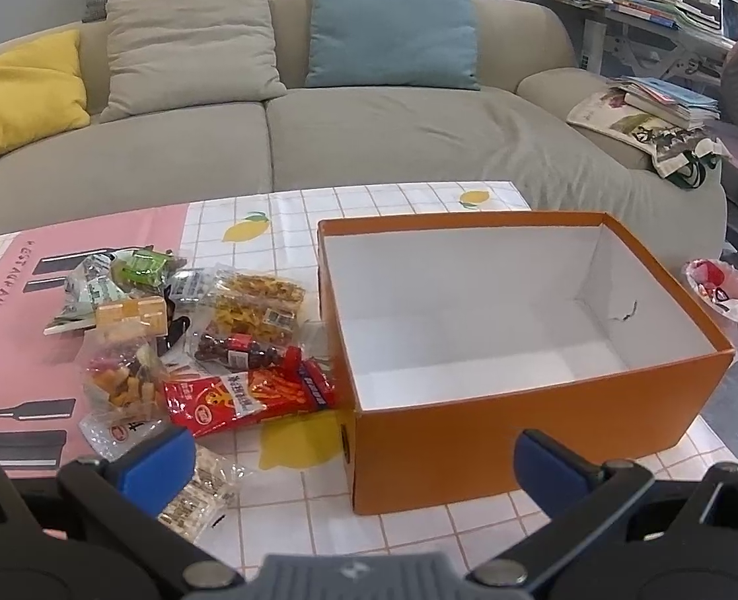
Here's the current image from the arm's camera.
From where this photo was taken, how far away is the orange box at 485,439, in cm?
29.1

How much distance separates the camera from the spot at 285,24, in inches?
46.3

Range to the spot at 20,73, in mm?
938

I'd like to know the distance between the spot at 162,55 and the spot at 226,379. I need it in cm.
97.3

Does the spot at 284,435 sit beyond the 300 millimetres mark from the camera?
yes

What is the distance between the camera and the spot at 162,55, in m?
1.017

